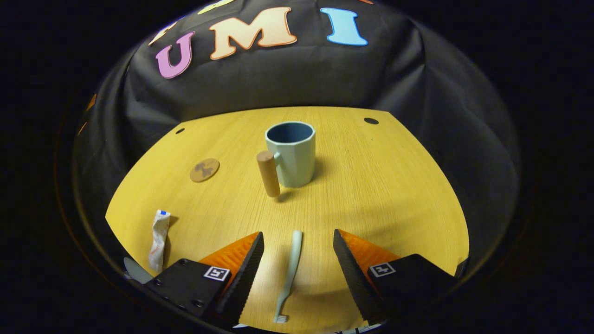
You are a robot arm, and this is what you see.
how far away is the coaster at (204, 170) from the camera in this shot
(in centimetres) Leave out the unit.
30.3
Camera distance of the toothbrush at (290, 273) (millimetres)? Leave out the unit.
144
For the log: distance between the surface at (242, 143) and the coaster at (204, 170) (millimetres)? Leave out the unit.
134
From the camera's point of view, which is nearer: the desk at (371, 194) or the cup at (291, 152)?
cup
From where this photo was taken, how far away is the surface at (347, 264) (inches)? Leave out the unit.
3.4
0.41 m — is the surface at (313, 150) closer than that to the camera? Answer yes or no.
Yes.
